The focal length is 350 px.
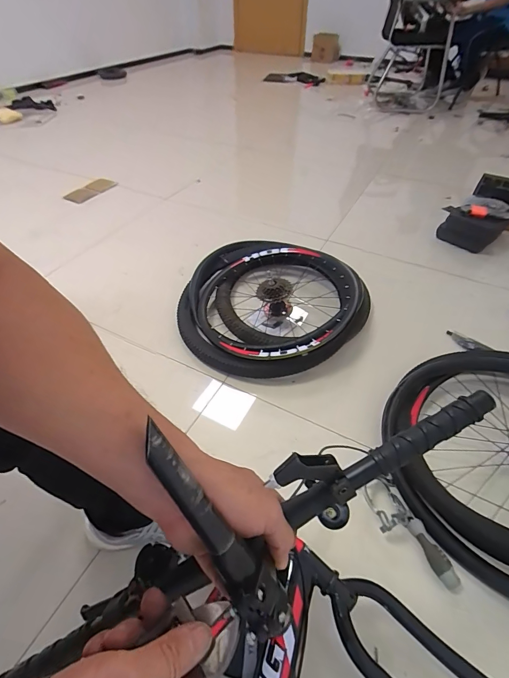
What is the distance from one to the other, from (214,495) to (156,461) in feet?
0.185

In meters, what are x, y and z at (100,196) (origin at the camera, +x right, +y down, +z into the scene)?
(-0.761, -0.702, 1.722)

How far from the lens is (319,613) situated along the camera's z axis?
1.961 feet

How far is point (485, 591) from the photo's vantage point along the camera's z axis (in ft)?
1.980

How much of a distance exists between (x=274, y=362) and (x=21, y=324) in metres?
0.676

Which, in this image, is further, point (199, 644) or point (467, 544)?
point (467, 544)

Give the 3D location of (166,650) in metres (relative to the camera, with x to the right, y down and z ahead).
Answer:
(-0.056, 0.198, 0.223)

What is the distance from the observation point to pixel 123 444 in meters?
0.264

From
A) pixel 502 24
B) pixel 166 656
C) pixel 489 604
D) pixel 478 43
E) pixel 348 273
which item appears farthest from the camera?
pixel 478 43

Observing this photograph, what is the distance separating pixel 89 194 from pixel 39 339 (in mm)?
1767

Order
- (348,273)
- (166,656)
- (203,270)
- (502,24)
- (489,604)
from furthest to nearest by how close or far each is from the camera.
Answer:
(502,24), (203,270), (348,273), (489,604), (166,656)

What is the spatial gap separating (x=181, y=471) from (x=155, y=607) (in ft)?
0.349

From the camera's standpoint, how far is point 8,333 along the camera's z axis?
23.7 centimetres

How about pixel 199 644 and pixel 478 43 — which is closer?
pixel 199 644

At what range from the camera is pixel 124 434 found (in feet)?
0.870

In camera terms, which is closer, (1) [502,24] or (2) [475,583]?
(2) [475,583]

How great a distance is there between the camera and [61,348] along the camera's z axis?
0.847 feet

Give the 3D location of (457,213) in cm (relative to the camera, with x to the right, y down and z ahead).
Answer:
(73.4, -45.2, 125.3)

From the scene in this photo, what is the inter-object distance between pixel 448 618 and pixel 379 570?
119 millimetres

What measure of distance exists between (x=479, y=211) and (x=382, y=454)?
1257 mm

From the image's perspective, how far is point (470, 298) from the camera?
114.6cm

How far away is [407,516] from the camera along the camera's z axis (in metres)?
0.675

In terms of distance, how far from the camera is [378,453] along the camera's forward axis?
13.28 inches
